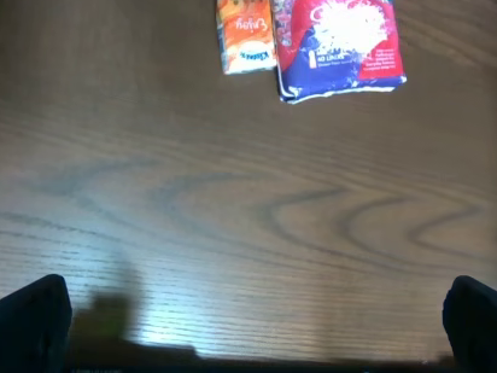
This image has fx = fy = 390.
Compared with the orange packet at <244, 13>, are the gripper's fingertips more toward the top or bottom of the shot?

bottom

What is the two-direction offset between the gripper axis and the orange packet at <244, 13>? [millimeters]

left 11, up 30

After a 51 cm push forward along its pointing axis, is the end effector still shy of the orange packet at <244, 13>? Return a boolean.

false

